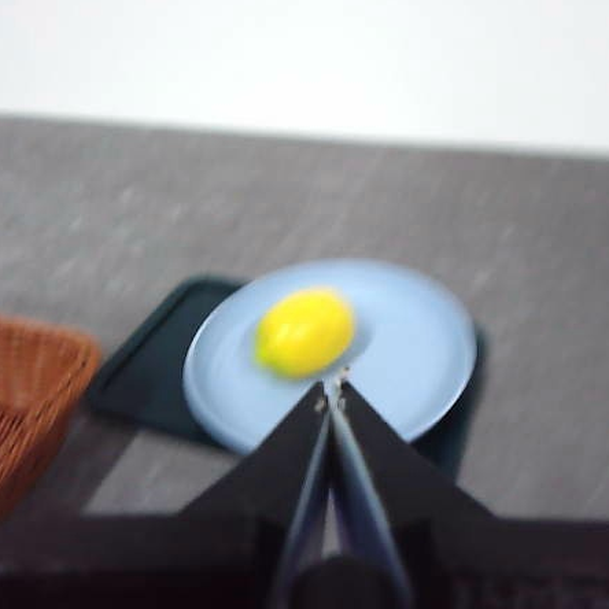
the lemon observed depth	0.411 metres
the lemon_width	0.071 metres
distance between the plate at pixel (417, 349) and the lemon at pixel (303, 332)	0.092 metres
